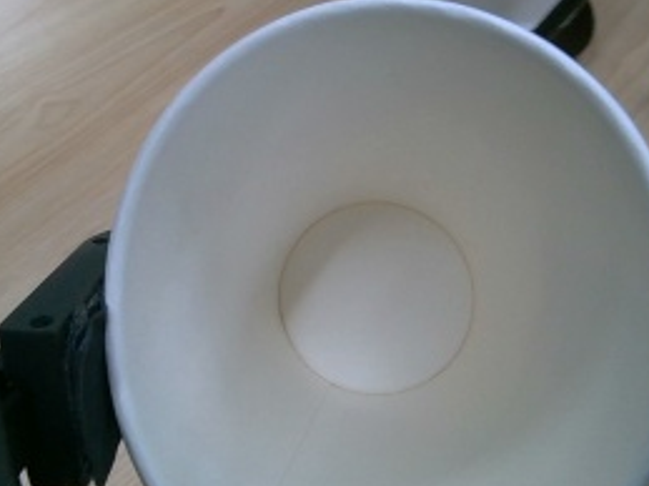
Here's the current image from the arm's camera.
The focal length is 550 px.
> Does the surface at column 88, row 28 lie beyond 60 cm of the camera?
no
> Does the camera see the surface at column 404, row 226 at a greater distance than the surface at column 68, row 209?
no
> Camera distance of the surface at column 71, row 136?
22.6 cm
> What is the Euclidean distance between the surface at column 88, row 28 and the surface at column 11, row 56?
3.7 cm
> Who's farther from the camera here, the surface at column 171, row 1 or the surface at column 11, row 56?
the surface at column 171, row 1
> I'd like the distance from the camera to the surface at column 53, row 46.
24.2 cm
